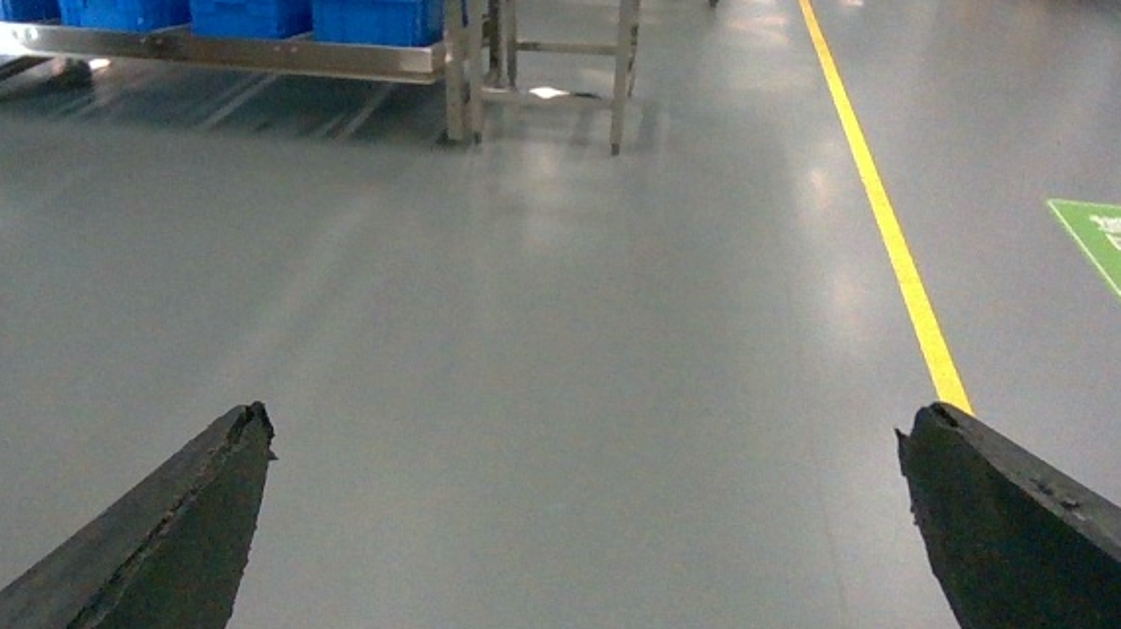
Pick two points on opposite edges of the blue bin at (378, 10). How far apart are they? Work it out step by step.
Actual span ≈ 38.5 cm
Edges: (313, 10), (441, 10)
Span in pixels = 441 - 313 = 128 px
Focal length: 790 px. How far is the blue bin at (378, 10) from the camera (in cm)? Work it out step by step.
Depth = focal length * actual span / span in pixels = 790 * 38.5 / 128 = 237.6 cm
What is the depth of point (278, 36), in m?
2.48
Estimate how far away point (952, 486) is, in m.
0.09
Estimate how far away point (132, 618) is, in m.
0.07
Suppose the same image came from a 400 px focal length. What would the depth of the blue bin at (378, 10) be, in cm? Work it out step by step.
Depth = focal length * actual span / span in pixels = 400 * 38.5 / 128 = 120.3 cm
